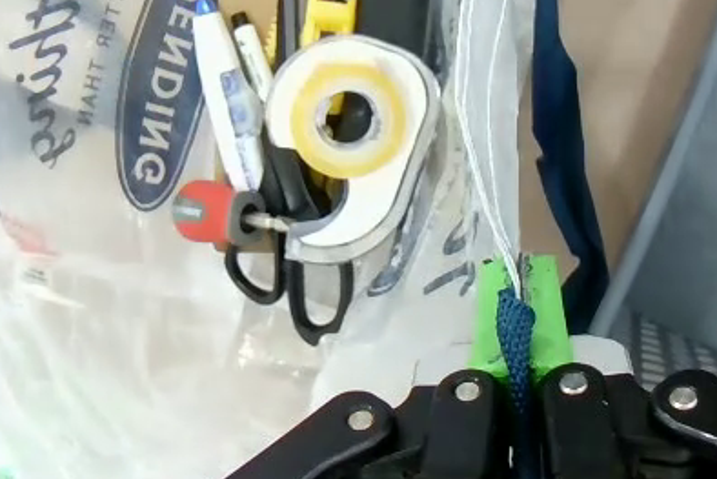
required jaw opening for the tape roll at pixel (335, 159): 4 centimetres.
